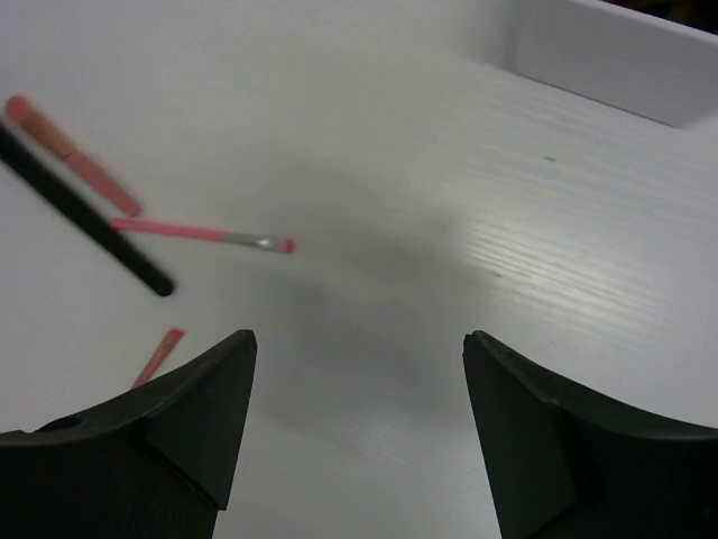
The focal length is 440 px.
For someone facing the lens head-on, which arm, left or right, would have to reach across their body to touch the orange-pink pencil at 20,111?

Left.

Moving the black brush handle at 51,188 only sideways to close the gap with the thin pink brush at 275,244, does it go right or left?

Right.

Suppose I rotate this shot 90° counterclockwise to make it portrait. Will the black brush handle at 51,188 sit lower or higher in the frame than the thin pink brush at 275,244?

Lower.

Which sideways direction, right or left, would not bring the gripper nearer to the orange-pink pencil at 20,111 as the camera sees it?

Right.

